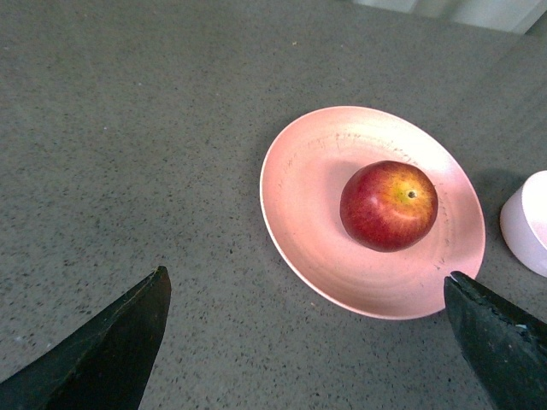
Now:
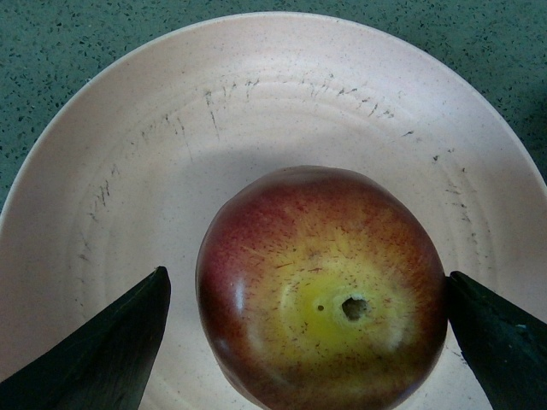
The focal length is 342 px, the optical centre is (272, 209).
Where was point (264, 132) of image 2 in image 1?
[359, 157]
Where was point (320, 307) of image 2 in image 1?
[401, 193]
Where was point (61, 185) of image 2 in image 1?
[279, 153]
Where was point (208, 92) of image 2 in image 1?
[338, 134]
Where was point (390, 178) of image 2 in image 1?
hidden
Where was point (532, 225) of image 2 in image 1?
[473, 216]
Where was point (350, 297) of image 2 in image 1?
[411, 191]
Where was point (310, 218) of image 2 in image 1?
[399, 169]
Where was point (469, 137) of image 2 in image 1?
[450, 178]
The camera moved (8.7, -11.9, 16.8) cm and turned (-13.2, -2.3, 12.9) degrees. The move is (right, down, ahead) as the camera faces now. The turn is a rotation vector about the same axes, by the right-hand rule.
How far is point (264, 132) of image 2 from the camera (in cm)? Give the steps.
Match in image 1: (359, 157)
Lens distortion: small
With the camera's turn undone = (359, 157) rotated by (13.2, 2.3, -12.9) degrees = (356, 50)
Shift in x = 356 - 264 = 92 px
Pixels from centre = 356 - 272 = 84 px
Depth = (focal length × move right - pixels from centre × move ahead) / shift = (342 × 8.7 - 84 × 16.8) / 92 = (2975.4 - 1411.2) / 92 = 1564.2 / 92 = 17.0 cm
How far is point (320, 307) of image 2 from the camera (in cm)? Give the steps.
Match in image 1: (401, 193)
Lens distortion: small
With the camera's turn undone = (401, 193) rotated by (13.2, 2.3, -12.9) degrees = (407, 79)
Shift in y = 79 - 307 = -228 px
Pixels from centre = 79 - 209 = -130 px
Depth = (focal length × move down - pixels from centre × move ahead) / shift = (342 × (-11.9) - (-130) × 16.8) / (-228) = (-4069.8 - (-2184)) / (-228) = -1885.8 / (-228) = 8.3 cm
